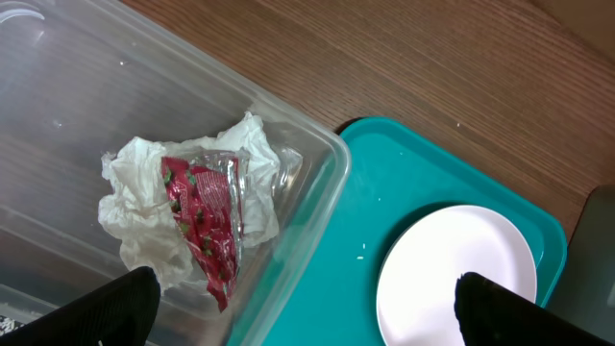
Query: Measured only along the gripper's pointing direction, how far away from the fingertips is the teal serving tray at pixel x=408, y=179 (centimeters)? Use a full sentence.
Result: The axial distance from the jaws to the teal serving tray at pixel x=408, y=179 is 22.3 cm.
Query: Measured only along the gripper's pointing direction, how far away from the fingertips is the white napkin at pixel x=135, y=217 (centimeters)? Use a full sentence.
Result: The axial distance from the jaws to the white napkin at pixel x=135, y=217 is 13.5 cm.
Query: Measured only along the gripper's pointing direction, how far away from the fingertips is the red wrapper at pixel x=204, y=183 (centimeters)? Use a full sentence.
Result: The axial distance from the jaws to the red wrapper at pixel x=204, y=183 is 13.9 cm.
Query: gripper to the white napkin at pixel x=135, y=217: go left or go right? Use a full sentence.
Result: In the photo, the white napkin at pixel x=135, y=217 is found to the left of the gripper.
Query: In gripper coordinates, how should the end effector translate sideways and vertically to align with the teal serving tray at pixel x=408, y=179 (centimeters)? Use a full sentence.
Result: The in-plane displacement from the gripper axis to the teal serving tray at pixel x=408, y=179 amounts to 10.6 cm right and 7.7 cm down.
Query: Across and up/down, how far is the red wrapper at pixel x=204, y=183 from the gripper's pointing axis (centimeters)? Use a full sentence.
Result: To line the gripper up with the red wrapper at pixel x=204, y=183 in its own frame, it should move 7.9 cm left and 3.8 cm down.
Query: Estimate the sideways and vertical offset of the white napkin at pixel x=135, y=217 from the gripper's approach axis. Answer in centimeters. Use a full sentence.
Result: The alignment correction needed for the white napkin at pixel x=135, y=217 in the tool frame is 13.7 cm left and 6.7 cm down.
